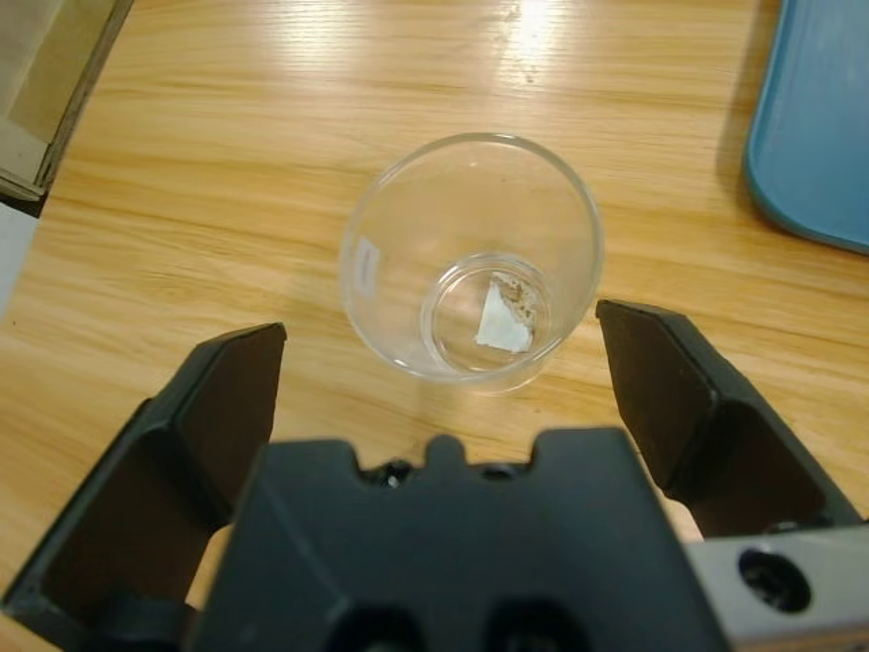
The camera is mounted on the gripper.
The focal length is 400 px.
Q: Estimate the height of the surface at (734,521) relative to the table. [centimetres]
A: 9.7 cm
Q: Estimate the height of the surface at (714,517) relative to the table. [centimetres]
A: 9.1 cm
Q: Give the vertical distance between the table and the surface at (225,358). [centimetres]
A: 11.1 cm
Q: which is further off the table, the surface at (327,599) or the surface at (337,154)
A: The surface at (327,599)
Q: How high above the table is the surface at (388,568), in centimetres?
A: 14.2 cm
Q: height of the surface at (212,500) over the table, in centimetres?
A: 11.3 cm
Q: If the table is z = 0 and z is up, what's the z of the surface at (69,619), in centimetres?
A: 14.3 cm
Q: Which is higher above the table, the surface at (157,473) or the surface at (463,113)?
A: The surface at (157,473)
